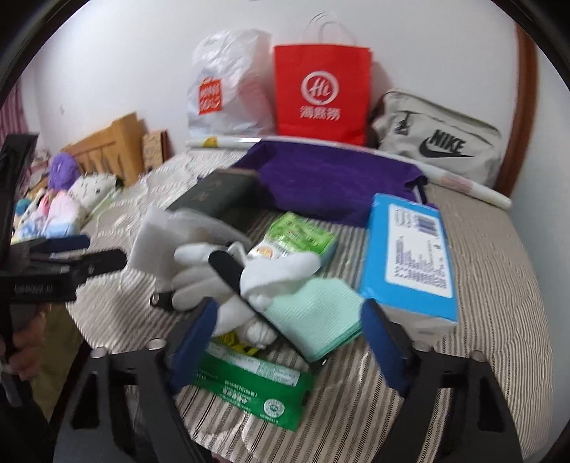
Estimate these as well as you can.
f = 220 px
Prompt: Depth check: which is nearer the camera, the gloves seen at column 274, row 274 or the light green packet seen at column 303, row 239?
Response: The gloves

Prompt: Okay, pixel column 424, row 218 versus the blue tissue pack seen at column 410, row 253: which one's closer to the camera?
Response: The blue tissue pack seen at column 410, row 253

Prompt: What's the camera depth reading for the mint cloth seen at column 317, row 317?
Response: Around 14.9 centimeters

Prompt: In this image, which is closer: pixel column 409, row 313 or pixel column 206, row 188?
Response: Pixel column 409, row 313

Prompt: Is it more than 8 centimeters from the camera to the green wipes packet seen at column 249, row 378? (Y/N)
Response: Y

